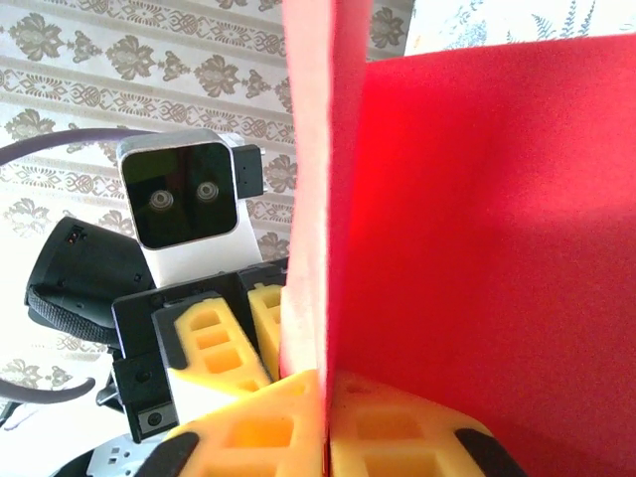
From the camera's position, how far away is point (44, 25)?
0.578 m

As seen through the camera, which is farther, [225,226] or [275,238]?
[275,238]

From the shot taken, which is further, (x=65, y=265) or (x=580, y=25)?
(x=580, y=25)

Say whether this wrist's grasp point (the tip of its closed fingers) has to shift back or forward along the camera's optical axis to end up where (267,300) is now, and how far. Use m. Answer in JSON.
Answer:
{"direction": "forward", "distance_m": 0.058}

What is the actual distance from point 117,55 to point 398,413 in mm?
707

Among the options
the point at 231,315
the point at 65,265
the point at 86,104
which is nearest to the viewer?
the point at 231,315

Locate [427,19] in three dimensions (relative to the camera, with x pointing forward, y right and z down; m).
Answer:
(0.544, 0.151, -0.310)

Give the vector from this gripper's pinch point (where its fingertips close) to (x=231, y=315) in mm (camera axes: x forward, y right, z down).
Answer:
(47, -34, -8)

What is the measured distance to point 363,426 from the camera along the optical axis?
0.069 metres

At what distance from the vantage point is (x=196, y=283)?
0.164 metres

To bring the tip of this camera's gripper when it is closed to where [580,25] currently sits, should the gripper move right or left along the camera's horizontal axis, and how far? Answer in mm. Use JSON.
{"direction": "right", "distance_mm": 189}

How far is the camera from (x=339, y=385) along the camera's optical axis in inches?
3.14

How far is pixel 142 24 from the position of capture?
604 millimetres

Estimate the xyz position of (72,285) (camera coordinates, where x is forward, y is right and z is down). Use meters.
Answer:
(0.206, -0.133, 0.025)

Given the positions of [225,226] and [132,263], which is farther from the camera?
[132,263]

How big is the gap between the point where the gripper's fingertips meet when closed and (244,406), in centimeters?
2.7

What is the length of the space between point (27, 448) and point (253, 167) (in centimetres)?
35.5

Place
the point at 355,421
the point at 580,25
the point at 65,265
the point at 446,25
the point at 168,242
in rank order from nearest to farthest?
the point at 355,421 → the point at 168,242 → the point at 65,265 → the point at 580,25 → the point at 446,25

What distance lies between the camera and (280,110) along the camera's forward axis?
2.191ft

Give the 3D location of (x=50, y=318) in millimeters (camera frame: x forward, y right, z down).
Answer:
(211, -149, 44)

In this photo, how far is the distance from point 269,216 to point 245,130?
15.3cm

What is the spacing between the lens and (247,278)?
16.5 cm

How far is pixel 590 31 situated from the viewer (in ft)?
0.889

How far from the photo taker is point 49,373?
640 millimetres

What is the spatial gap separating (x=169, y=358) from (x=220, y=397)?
0.024 metres

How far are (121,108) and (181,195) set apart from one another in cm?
56.5

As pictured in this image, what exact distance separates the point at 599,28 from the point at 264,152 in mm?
472
